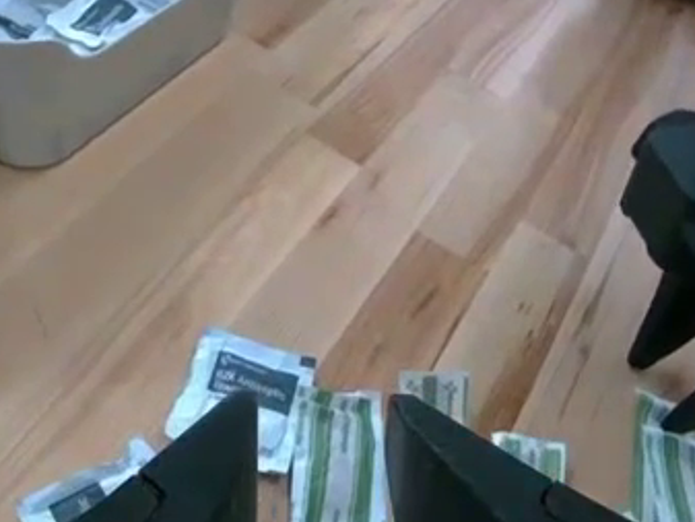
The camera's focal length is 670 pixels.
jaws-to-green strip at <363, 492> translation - 3.0 cm to the right, 10.2 cm down, 13.3 cm forward
